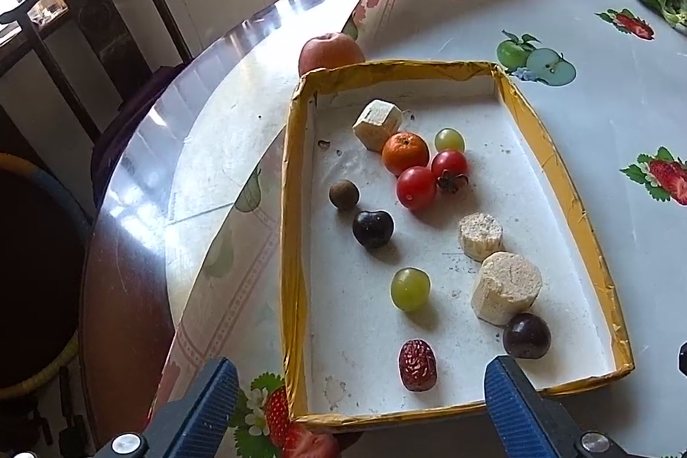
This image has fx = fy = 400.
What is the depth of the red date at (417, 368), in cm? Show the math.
Actual size: about 3.0 cm
Edges: (414, 338), (420, 392)
Size in pixels = sqrt((420 - 414)^2 + (392 - 338)^2) = 54 px
Distance = focal length * actual size / size in pixels = 400 * 3.0 / 54 = 22.2 cm
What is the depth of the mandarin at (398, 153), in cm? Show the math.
Actual size: about 3.6 cm
Edges: (381, 159), (427, 144)
Size in pixels = sqrt((427 - 381)^2 + (159 - 144)^2) = 48 px
Distance = focal length * actual size / size in pixels = 400 * 3.6 / 48 = 30.0 cm
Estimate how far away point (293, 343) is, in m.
0.20
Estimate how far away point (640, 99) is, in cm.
33.1
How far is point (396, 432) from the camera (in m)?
0.22
